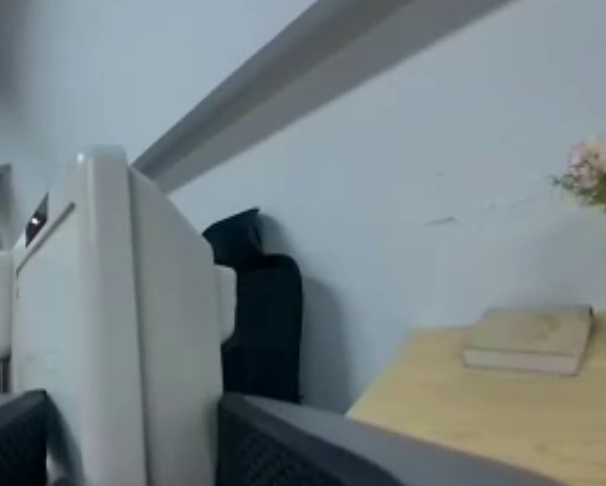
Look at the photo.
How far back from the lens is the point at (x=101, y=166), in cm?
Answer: Its depth is about 7.6 cm.
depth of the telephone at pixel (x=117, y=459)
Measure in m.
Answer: Roughly 0.066 m.
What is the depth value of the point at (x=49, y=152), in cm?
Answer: Depth: 188.9 cm.
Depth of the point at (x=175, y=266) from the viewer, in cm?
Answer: I'd say 8.9 cm.
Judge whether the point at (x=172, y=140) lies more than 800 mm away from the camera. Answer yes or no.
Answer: Yes.
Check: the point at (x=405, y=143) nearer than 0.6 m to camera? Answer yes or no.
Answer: No.
